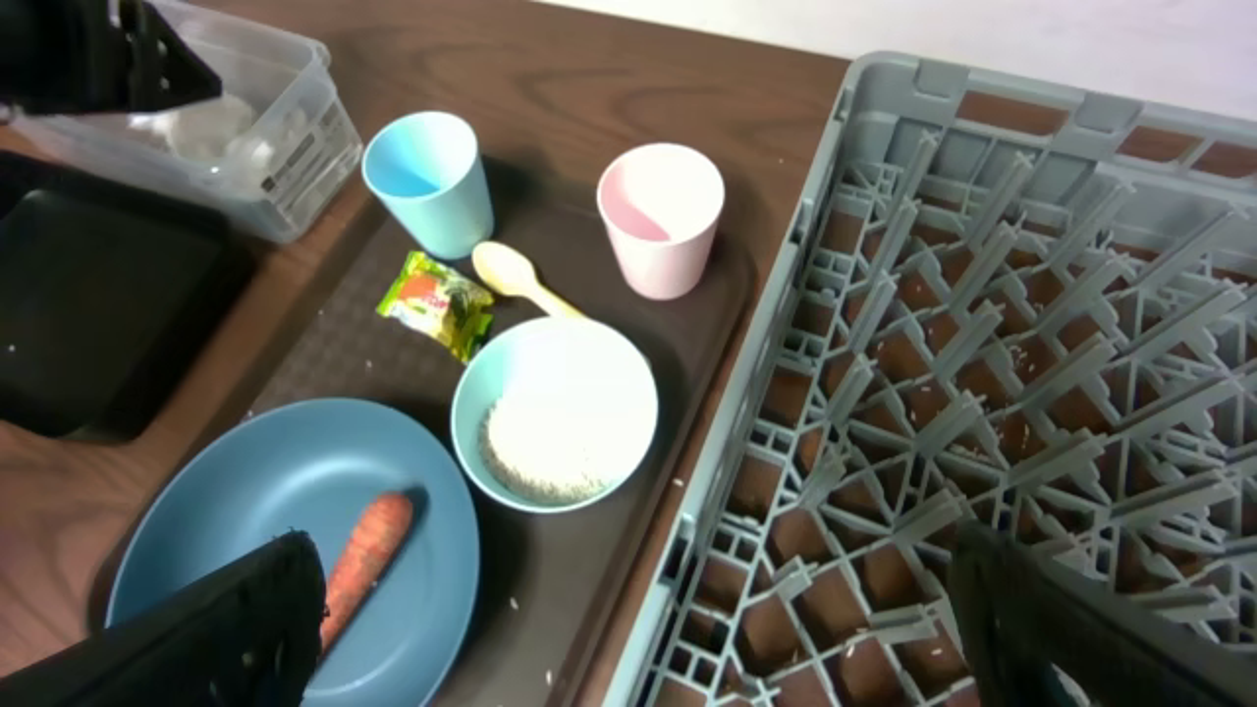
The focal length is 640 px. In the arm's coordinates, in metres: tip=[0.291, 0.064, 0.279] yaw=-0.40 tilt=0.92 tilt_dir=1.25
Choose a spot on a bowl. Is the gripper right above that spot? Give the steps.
Bowl: at (560, 380)
Where the gripper would land: (674, 660)
Offset right in the image: about -0.068 m
Offset up in the image: about 0.163 m
Image right, in the arm's axes = (cos(yaw), sin(yaw)) = (cos(-0.40), sin(-0.40)) = (0.921, -0.389)
Image up, in the arm's axes = (-sin(yaw), cos(yaw)) = (0.389, 0.921)
Move = offset right * image right + offset up * image up = -0.068 * (0.921, -0.389) + 0.163 * (0.389, 0.921) = (0.001, 0.177) m
Target = tip + move = (0.291, 0.064) + (0.001, 0.177) = (0.292, 0.241) m
Length of the move = sqrt(0.001^2 + 0.177^2) = 0.177 m
Lined up (within 0.02 m)? 0.177 >= 0.02, so no
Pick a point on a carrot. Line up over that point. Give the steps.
Carrot: at (382, 527)
Where the gripper would land: (674, 660)
Offset right in the image: about -0.166 m
Offset up in the image: about 0.068 m
Image right, in the arm's axes = (cos(yaw), sin(yaw)) = (cos(-0.40), sin(-0.40)) = (0.921, -0.389)
Image up, in the arm's axes = (-sin(yaw), cos(yaw)) = (0.389, 0.921)
Move = offset right * image right + offset up * image up = -0.166 * (0.921, -0.389) + 0.068 * (0.389, 0.921) = (-0.126, 0.127) m
Target = tip + move = (0.291, 0.064) + (-0.126, 0.127) = (0.165, 0.191) m
Length of the move = sqrt((-0.126)^2 + 0.127^2) = 0.179 m
Lined up to begin with (within 0.02 m)? 0.179 >= 0.02, so no
